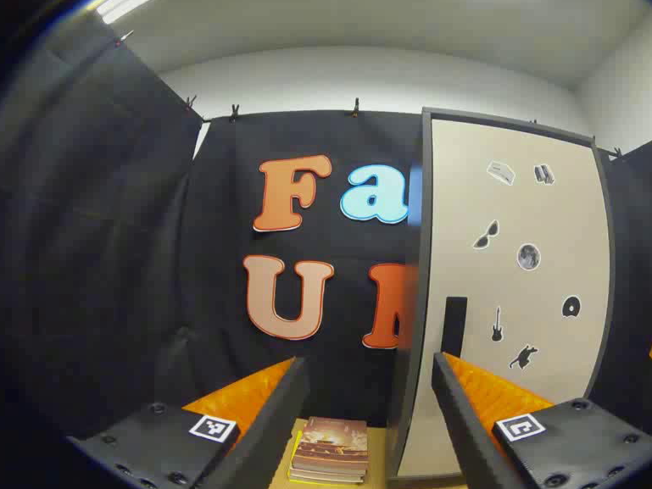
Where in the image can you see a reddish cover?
(331,450)

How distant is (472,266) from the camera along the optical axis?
1.255 feet

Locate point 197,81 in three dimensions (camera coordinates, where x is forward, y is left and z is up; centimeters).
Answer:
(173.1, 119.1, 153.4)

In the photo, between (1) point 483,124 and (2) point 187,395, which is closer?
(1) point 483,124

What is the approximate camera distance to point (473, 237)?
38.9 centimetres

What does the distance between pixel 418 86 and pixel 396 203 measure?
46.01 inches

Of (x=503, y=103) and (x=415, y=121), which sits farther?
(x=503, y=103)

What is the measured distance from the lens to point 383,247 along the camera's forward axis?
0.88 metres

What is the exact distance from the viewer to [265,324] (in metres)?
0.92

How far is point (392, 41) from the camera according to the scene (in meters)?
1.44

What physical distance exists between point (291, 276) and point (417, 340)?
60.2 cm

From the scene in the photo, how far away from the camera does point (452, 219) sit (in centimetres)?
39.9

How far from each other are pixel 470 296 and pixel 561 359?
265 mm

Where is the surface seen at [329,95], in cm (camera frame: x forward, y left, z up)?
(148.7, 1.7, 107.3)

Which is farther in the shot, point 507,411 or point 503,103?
point 503,103

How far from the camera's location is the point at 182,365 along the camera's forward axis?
83.9cm

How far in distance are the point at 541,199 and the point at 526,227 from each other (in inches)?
3.01

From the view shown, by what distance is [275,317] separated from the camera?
91.2 cm
